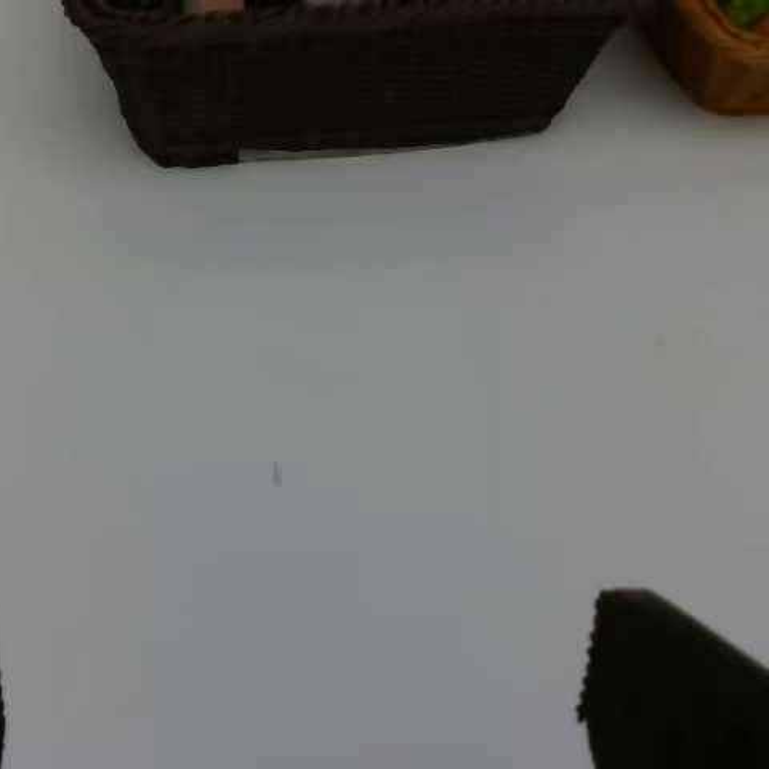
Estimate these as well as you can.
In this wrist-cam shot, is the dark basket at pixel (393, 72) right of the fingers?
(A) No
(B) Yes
B
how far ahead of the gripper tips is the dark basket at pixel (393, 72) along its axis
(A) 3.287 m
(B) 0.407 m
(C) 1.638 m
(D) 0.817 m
B
